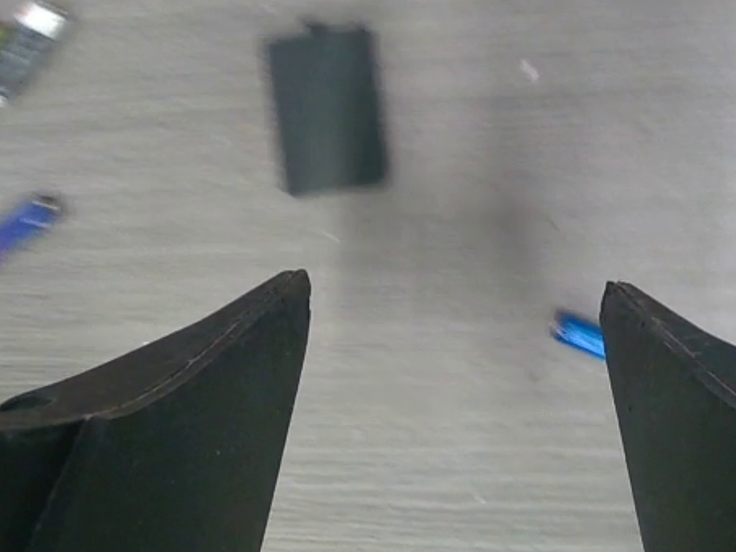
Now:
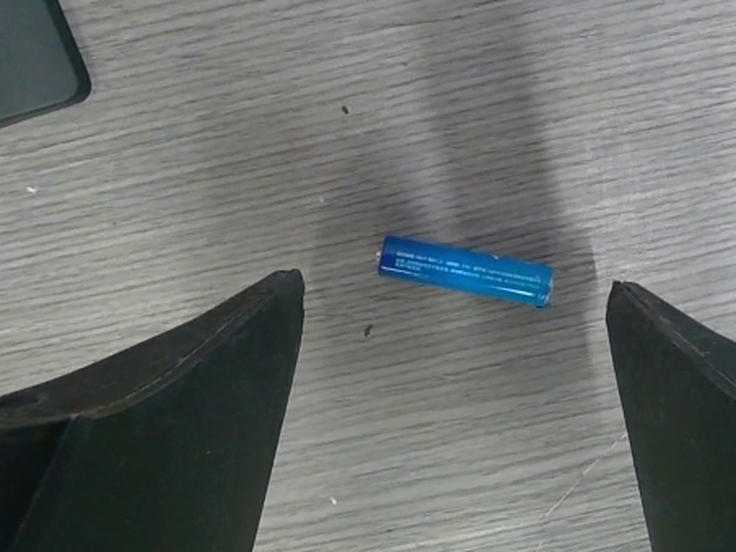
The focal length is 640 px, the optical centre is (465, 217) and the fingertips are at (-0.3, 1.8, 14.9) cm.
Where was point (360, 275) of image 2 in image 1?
[536, 337]
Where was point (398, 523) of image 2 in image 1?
[521, 527]
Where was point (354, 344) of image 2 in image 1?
[521, 386]
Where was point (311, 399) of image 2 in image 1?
[482, 420]
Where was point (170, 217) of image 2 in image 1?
[424, 274]
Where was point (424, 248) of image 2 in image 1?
[583, 323]
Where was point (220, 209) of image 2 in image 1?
[457, 274]
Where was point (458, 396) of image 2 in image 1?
[586, 438]
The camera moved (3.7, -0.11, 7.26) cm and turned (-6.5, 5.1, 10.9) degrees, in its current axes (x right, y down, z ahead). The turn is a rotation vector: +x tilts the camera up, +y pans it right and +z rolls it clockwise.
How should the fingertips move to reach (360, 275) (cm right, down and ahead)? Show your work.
In image 1: (536, 337)
Lens distortion: small
With the camera's turn undone = (536, 337) rotated by (6.5, -5.1, -10.9) degrees = (493, 253)
Disparity in x = 493 − 360 = 133 px
Pixels from centre = 493 − 465 = 28 px
Depth = (focal length × move right − pixels from centre × move ahead) / disparity = (640 × 3.7 − 28 × 7.26) / 133 = (2368 − 203.28) / 133 = 2164.72 / 133 = 16.3 cm
Right of the camera = (x − centre x) × depth / focal length = (360 − 465) × 16.3 / 640 = -2.7 cm
Down from the camera = (y − centre y) × depth / focal length = (275 − 217) × 16.3 / 640 = 1.5 cm
From the fingertips = (right, down, depth) − fingertips = (-2.7, 1.5, 16.3) − (-0.3, 1.8, 14.9) = (-2.4, -0.3, 1.4) cm
Would closing now pinch that exact spot? maybe
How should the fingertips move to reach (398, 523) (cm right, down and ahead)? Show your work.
In image 1: (521, 527)
Lens distortion: small
With the camera's turn undone = (521, 527) rotated by (6.5, -5.1, -10.9) degrees = (511, 430)
Disparity in x = 511 − 398 = 113 px
Pixels from centre = 511 − 465 = 46 px
Depth = (focal length × move right − pixels from centre × move ahead) / disparity = (640 × 3.7 − 46 × 7.26) / 113 = (2368 − 333.96) / 113 = 2034.04 / 113 = 18.0 cm
Right of the camera = (x − centre x) × depth / focal length = (398 − 465) × 18.0 / 640 = -1.9 cm
Down from the camera = (y − centre y) × depth / focal length = (523 − 217) × 18.0 / 640 = 8.6 cm
From the fingertips = (right, down, depth) − fingertips = (-1.9, 8.6, 18.0) − (-0.3, 1.8, 14.9) = (-1.6, 6.8, 3.1) cm
Would closing now pinch that exact spot? no
